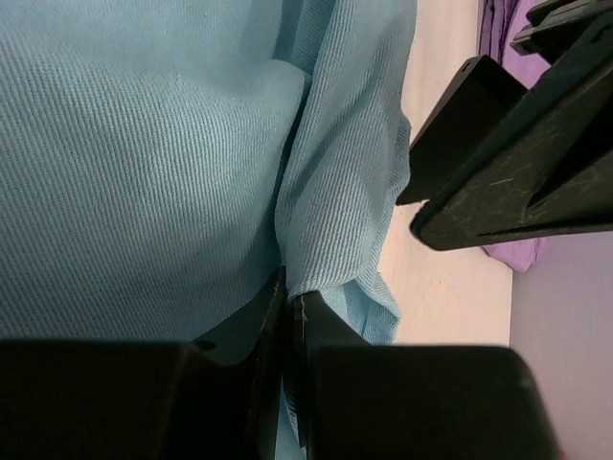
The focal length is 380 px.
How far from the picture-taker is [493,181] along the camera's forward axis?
0.381ft

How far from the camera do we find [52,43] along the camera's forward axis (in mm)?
106

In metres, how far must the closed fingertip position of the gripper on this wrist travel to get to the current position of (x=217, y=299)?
0.032

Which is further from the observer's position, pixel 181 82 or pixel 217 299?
pixel 217 299

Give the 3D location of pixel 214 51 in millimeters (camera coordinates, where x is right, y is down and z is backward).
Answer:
(-38, -76, -153)

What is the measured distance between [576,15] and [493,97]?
53 millimetres

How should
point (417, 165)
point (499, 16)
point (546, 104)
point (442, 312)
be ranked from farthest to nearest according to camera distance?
point (499, 16), point (442, 312), point (417, 165), point (546, 104)

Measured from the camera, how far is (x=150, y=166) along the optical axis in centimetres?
12.4

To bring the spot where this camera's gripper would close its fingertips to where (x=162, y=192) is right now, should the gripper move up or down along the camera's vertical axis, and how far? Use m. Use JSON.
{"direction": "up", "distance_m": 0.032}

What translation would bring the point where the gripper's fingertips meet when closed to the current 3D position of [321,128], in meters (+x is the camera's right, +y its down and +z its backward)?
(0.012, -0.062, -0.010)

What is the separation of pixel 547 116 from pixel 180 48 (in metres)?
0.126

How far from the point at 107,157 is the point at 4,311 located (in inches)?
2.10

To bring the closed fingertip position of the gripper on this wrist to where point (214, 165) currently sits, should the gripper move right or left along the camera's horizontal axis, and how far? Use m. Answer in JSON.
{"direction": "left", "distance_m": 0.028}

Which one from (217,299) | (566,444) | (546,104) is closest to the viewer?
(546,104)

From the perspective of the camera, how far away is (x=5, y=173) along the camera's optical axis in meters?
0.101

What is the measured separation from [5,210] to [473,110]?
18.3 cm

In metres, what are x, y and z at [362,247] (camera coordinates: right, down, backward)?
(0.021, 0.004, -0.139)

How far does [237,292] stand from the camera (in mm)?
158

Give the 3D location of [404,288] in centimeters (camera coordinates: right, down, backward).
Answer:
(8.0, 4.4, -30.7)

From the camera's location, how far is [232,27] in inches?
6.28

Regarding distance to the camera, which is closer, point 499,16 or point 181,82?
point 181,82

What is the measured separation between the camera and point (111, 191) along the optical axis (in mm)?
120

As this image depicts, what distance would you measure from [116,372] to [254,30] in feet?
0.559

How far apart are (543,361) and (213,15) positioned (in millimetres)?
637

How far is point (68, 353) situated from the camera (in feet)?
0.109

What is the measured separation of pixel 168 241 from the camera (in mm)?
134
